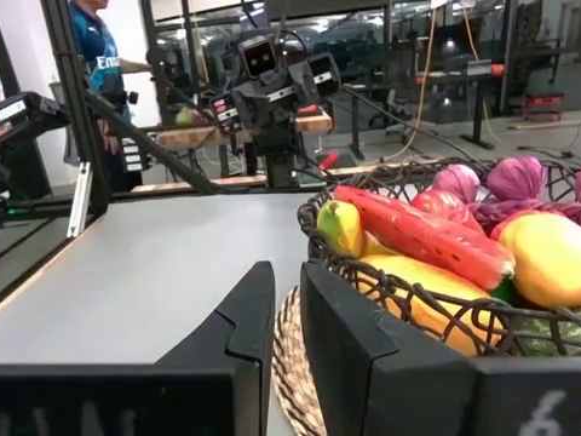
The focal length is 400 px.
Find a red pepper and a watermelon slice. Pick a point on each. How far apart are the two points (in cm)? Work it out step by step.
Red pepper: at (435, 201), depth ≈ 33.9 cm
Watermelon slice: at (430, 237), depth ≈ 27.9 cm
Gap in the image plane ≈ 4.1 cm
Depth gap = 33.9 - 27.9 = 6.0 cm
Total distance = sqrt(gap in the image plane^2 + depth gap^2) = sqrt(4.1^2 + 6.0^2) = 7.3 cm
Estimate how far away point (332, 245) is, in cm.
29.0
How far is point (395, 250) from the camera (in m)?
0.297
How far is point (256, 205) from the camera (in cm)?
71.9
